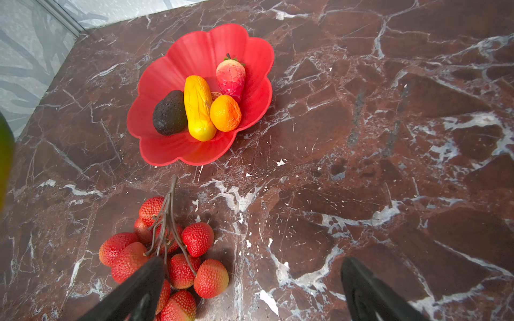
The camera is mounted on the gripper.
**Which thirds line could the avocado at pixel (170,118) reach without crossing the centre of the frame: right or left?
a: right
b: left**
b

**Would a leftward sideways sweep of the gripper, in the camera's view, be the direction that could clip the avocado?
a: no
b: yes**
b

